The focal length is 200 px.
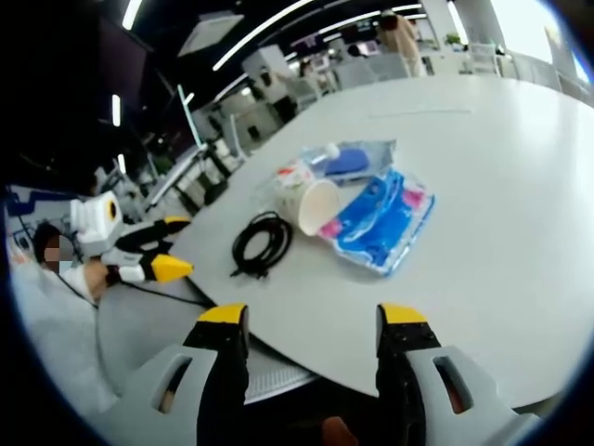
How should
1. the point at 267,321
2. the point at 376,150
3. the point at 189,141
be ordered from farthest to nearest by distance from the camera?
the point at 189,141 > the point at 376,150 > the point at 267,321

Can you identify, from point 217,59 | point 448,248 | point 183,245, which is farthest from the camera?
point 217,59

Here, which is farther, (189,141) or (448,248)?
(189,141)

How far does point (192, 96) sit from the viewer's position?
344.9 cm

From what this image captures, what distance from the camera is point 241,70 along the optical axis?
3.29 meters

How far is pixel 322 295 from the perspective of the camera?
0.20 meters

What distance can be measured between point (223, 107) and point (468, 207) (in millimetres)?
5012

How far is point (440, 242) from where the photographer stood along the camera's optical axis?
6.92 inches

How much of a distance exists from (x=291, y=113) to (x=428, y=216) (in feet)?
11.92

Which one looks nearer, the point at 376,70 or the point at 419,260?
the point at 419,260

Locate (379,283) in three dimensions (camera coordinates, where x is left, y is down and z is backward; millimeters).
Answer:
(-72, 67, -181)

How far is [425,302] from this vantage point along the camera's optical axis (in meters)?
0.14

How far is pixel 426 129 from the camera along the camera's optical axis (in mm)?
335

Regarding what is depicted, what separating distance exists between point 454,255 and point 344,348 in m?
0.14

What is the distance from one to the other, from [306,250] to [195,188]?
1.87 metres

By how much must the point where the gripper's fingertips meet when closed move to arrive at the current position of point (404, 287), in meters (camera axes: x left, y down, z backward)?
(-0.082, 0.012, -0.038)

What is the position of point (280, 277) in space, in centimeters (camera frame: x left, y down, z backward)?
(3.4, 7.7, -24.4)

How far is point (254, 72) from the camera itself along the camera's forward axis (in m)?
3.27

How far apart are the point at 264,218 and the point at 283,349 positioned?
21.6 cm

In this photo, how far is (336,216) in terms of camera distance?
0.27 m

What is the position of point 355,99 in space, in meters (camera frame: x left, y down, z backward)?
(-0.205, -0.498, -0.711)

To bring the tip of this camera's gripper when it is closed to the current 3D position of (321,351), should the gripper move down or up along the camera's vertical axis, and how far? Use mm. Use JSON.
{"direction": "down", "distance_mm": 72}

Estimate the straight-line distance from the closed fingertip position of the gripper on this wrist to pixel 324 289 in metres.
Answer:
0.08

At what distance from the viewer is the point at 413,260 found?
0.18m

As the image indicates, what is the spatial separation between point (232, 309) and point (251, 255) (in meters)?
0.21

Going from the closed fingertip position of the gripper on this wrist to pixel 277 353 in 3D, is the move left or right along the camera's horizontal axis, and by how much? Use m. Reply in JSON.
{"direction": "left", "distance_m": 0.044}

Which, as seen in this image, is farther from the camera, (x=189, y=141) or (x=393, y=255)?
(x=189, y=141)
